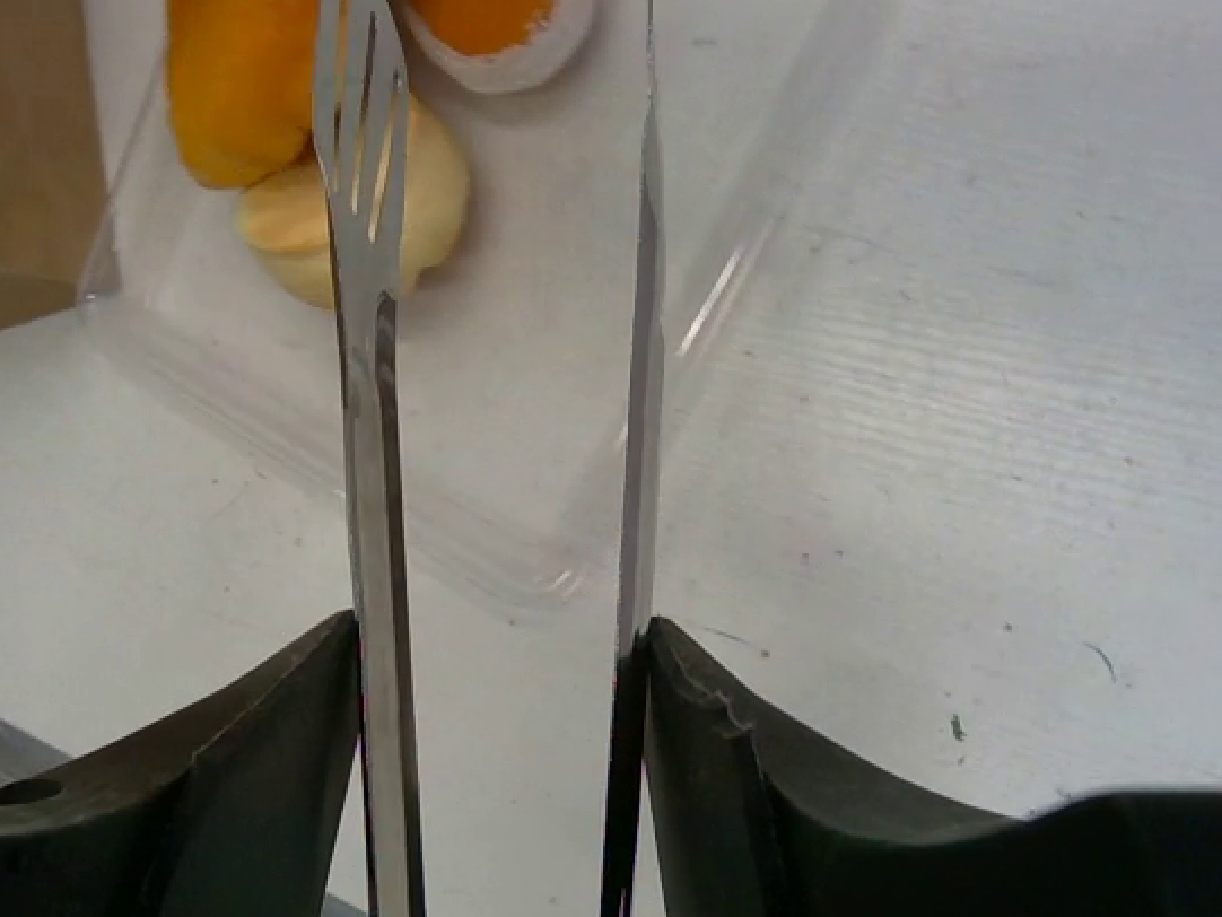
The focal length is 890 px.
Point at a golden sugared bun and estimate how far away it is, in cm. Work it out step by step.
Location: (500, 39)
Endpoints: (416, 39), (583, 39)
Size in the image = 583 − 416 = 167 px
Actual size ≈ 5.3 cm
Depth = focal length × actual size / size in the image = 890 × 5.3 / 167 = 28.2 cm
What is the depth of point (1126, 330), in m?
0.25
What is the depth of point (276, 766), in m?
0.10
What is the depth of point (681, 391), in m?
0.30
